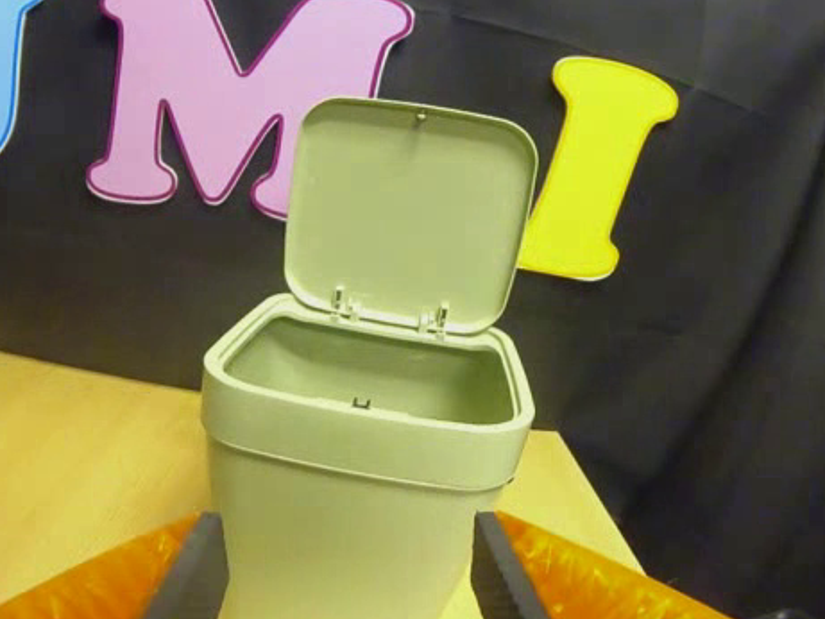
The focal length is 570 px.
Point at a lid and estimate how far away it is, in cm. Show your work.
Location: (410, 188)
Edges: (291, 195), (522, 233)
Span in the image = √((522 − 291)² + (233 − 195)²) = 234 px
Actual span ≈ 19.1 cm
Depth = focal length × actual span / span in the image = 570 × 19.1 / 234 = 46.5 cm
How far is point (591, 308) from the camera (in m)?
0.694
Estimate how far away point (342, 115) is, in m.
0.433
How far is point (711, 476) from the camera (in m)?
0.708
